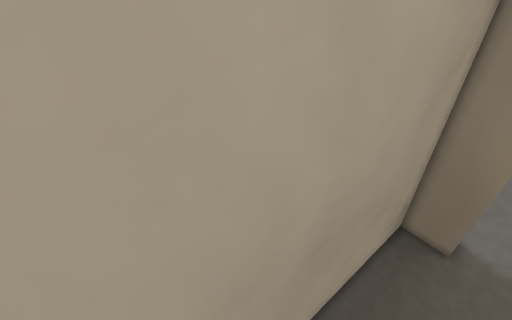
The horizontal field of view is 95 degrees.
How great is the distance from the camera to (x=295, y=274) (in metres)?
0.55

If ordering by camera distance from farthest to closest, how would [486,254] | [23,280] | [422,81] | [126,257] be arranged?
[486,254]
[422,81]
[126,257]
[23,280]

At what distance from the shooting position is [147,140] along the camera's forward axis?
7.63 inches

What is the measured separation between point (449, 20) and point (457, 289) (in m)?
0.96

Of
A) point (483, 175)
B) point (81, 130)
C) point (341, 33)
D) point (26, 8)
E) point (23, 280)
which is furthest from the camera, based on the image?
point (483, 175)

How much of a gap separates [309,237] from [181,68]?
0.43 meters

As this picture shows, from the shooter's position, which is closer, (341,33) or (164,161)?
(164,161)

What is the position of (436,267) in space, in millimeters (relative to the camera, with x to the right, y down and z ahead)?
(728, 433, 945)

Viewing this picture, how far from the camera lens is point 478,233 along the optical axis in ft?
3.36

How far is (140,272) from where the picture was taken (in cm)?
25.6

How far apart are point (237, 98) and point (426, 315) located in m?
1.06

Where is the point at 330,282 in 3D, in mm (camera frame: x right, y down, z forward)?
(253, 415, 795)

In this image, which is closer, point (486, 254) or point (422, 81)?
point (422, 81)

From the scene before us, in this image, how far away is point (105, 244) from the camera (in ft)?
0.70

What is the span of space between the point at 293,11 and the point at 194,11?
0.10 metres

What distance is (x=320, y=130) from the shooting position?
1.112 feet

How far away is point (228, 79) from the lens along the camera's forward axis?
21.3cm

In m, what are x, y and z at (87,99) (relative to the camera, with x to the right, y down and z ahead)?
(-0.113, -0.040, 0.157)

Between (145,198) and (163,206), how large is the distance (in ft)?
0.07

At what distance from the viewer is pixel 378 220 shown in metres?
0.80

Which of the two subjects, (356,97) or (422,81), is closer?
(356,97)

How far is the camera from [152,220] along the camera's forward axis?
0.23 meters

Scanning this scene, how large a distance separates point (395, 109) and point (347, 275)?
27.93 inches
